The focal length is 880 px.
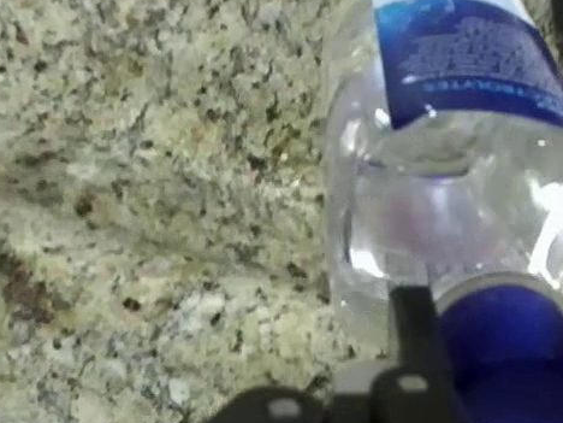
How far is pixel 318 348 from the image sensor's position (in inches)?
14.94

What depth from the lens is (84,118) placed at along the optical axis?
17.90 inches

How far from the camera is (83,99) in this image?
450 mm

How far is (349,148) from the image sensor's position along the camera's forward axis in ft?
0.69

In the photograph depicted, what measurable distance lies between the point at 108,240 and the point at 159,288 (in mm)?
29

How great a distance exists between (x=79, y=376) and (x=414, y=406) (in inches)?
11.39

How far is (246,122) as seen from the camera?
1.495ft

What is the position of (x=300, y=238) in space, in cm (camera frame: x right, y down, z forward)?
(1.0, 1.4, 44.3)

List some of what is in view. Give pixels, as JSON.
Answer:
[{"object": "clear bottle", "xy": [472, 58]}]

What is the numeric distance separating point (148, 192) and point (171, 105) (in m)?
0.05

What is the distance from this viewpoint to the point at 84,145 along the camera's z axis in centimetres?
45.6

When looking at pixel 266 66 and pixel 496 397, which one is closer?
pixel 496 397

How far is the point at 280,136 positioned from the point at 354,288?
0.27 meters

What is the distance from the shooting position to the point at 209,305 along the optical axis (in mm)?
369

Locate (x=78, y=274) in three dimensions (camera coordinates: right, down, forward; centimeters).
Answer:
(-8.1, 2.6, 36.1)

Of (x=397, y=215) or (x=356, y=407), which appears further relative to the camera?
(x=397, y=215)

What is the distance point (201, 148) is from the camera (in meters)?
0.46

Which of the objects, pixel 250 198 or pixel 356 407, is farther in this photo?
pixel 250 198
